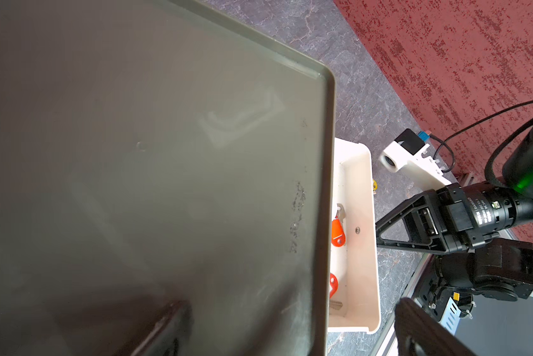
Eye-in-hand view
Straight-line distance, gripper fingertips to the black cylindrical motor housing @ 483,214? Measure in m. No need to be exact.
Answer:
approximately 0.25 m
